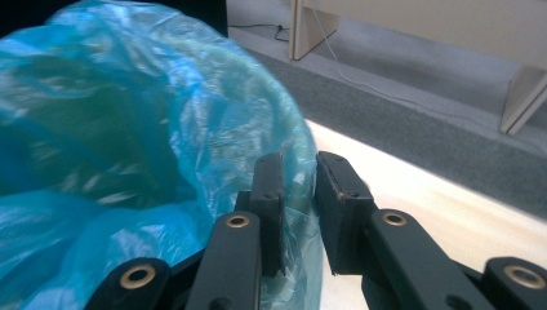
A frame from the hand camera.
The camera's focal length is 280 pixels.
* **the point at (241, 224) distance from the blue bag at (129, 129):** 166mm
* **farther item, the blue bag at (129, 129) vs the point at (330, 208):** the blue bag at (129, 129)
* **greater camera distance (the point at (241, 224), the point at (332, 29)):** the point at (332, 29)
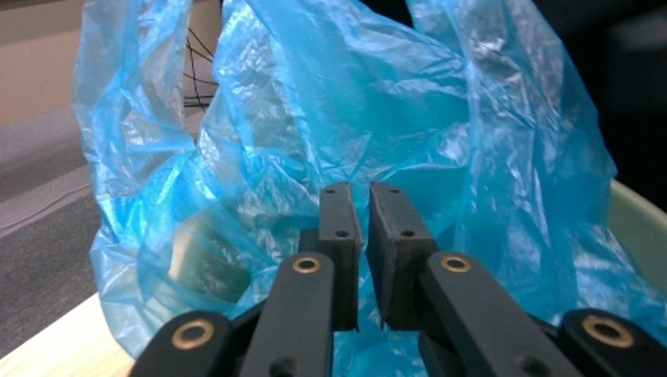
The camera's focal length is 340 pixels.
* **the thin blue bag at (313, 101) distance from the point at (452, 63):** 67mm
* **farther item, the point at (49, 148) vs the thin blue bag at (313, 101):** the point at (49, 148)
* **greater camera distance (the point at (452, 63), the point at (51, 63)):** the point at (51, 63)
